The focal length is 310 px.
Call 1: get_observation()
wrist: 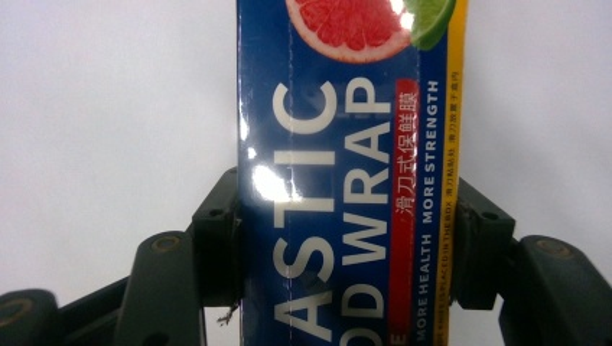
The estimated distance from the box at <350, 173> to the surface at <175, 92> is twelve centimetres.
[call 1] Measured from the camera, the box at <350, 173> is seven centimetres away.
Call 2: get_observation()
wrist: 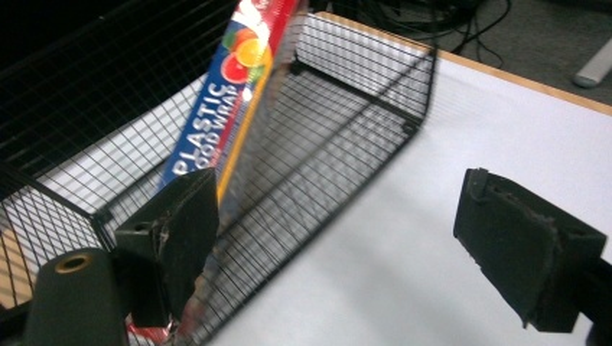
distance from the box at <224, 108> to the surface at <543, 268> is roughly twenty-three centimetres
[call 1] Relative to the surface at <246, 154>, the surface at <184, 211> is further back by nine centimetres.
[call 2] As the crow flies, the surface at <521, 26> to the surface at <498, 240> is one hundred sixty-five centimetres.
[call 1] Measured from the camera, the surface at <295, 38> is six centimetres away.
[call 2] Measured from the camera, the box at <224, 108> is twenty-five centimetres away.
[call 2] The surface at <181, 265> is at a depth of seven centimetres.
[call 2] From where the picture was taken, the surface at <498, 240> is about eight centimetres away.
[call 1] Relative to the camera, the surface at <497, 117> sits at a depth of fifteen centimetres.
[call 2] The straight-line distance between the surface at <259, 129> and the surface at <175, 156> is seven centimetres.
